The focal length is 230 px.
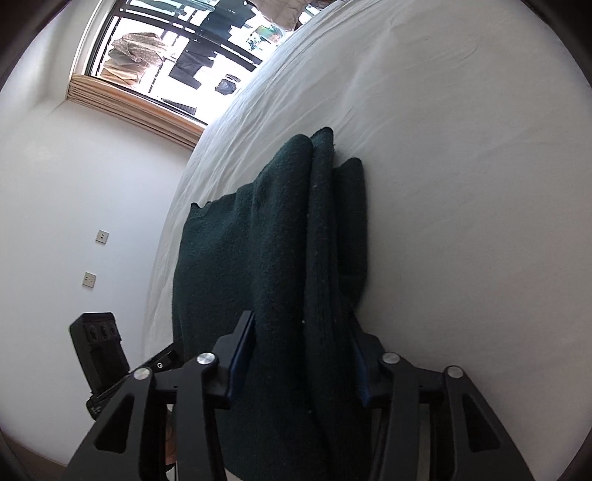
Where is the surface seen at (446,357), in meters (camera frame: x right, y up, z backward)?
(0.068, -0.046, -0.081)

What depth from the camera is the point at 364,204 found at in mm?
135

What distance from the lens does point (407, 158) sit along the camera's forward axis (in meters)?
0.129

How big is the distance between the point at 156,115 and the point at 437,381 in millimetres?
2694

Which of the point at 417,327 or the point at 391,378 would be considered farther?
the point at 417,327

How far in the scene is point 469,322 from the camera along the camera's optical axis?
0.079 meters

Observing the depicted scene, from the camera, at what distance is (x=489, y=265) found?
78mm

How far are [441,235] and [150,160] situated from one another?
2.379 meters

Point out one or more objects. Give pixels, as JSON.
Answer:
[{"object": "window", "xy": [173, 48]}, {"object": "garment", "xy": [273, 236]}]

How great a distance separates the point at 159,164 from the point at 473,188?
2.373 m

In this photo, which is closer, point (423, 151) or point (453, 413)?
point (453, 413)

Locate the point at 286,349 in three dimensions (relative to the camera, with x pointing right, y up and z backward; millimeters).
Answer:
(-5, -42, -97)

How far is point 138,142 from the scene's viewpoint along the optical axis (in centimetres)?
166.2

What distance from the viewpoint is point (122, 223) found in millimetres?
1341

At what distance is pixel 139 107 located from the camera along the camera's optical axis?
5.114 ft

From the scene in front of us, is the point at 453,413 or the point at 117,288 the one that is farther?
the point at 117,288

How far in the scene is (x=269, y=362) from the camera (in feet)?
0.315

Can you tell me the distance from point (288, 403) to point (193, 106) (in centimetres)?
369.5
